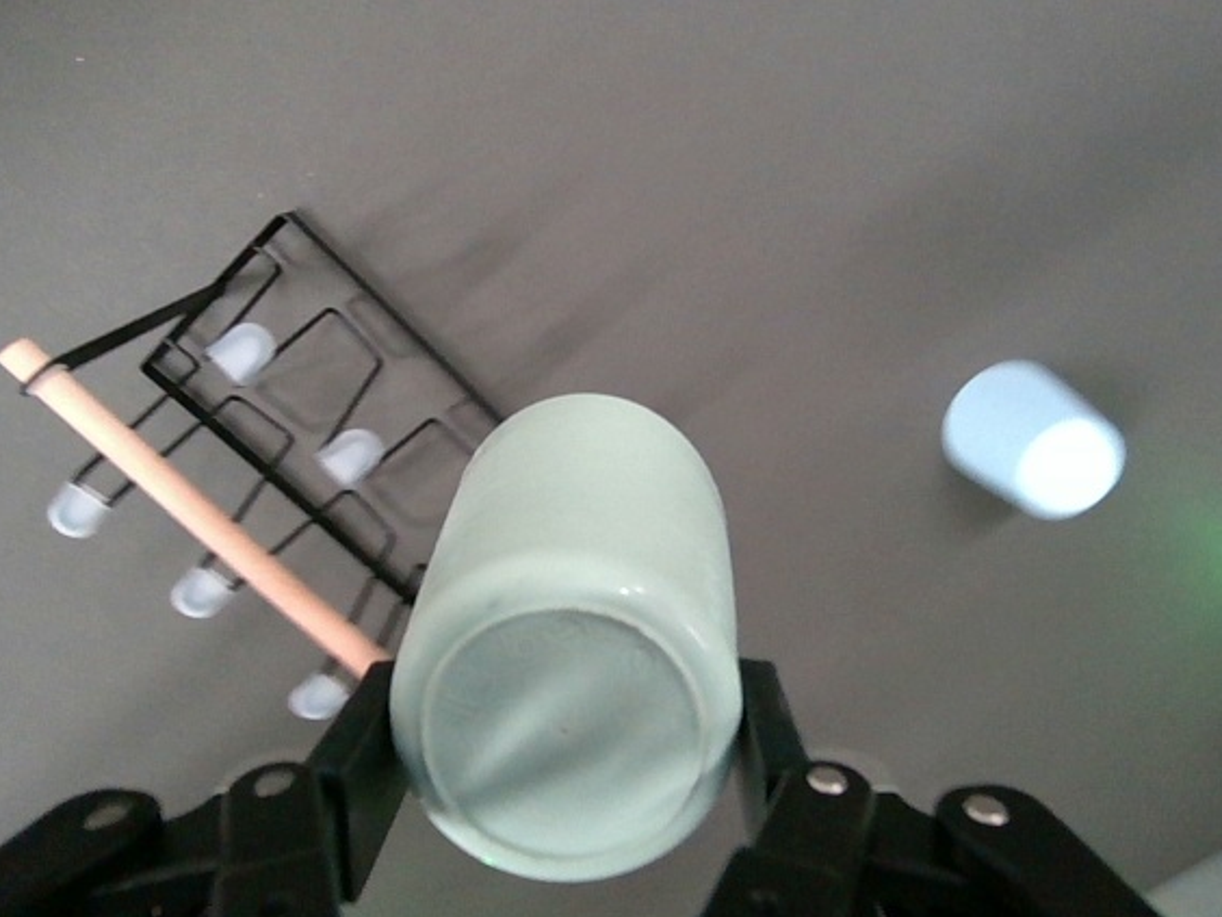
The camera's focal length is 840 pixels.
Operator: With one ping from a sonar on the camera, would it pick up the echo off the pale green cup at (x=570, y=629) before the one off the light blue cup at (x=1034, y=443)?
Robot: Yes
Operator: Of the light blue cup at (x=1034, y=443) and the pale green cup at (x=570, y=629), how many sit further left in the photo than the pale green cup at (x=570, y=629): one or none?
Robot: None
Operator: Viewing this image upside down (turned, not mirrored), which side of the pale green cup at (x=570, y=629) is the light blue cup at (x=1034, y=443) on, left or right?
Robot: Left
Operator: Nudging the black cup holder at (x=269, y=469) so it sits nearer the image's vertical centre line means moving it which way, left or right?
Robot: Right
Operator: Does reaching the pale green cup at (x=570, y=629) with the camera take a longer move than reaching the light blue cup at (x=1034, y=443)?
Robot: No
